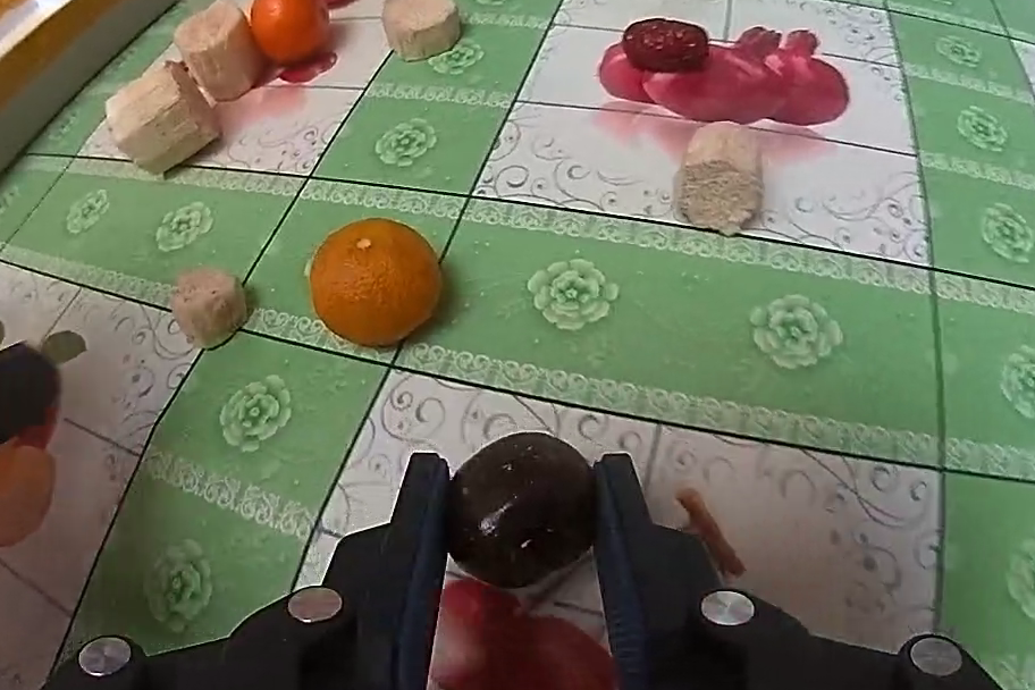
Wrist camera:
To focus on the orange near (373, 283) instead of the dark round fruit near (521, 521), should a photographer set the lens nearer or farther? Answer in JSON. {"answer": "farther"}
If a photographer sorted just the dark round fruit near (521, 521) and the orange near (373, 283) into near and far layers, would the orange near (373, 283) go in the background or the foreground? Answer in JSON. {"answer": "the background"}
